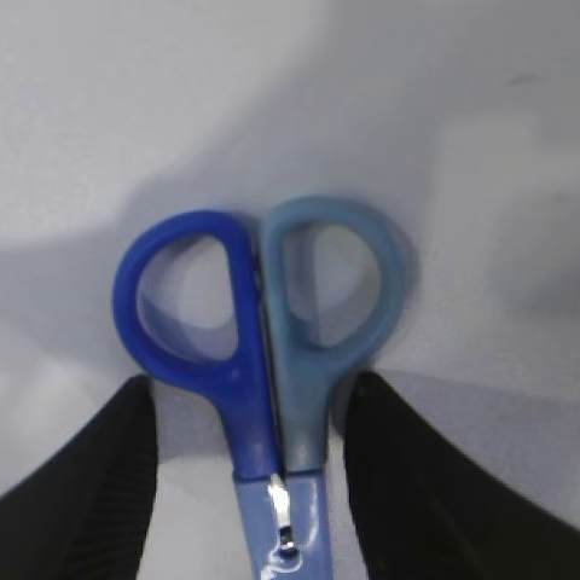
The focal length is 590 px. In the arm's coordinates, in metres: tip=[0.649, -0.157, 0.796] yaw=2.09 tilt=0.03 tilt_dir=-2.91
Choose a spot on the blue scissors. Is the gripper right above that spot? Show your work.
Blue scissors: at (279, 476)
Going straight down, the gripper lands at: (248, 391)
Offset right in the picture ≈ 0.006 m
Offset up in the picture ≈ -0.014 m
Picture right, in the arm's axes = (cos(yaw), sin(yaw)) = (cos(2.09), sin(2.09)) = (-0.496, 0.868)
Picture up, in the arm's axes = (-sin(yaw), cos(yaw)) = (-0.868, -0.496)
Move = offset right × picture right + offset up × picture up = 0.006 × (-0.496, 0.868) + (-0.014) × (-0.868, -0.496) = (0.009, 0.012) m
New position = tip + move = (0.649, -0.157) + (0.009, 0.012) = (0.658, -0.145) m
Length of the move = √(0.009² + 0.012²) = 0.015 m
Lined up (within 0.02 m)? 0.015 < 0.02, so yes
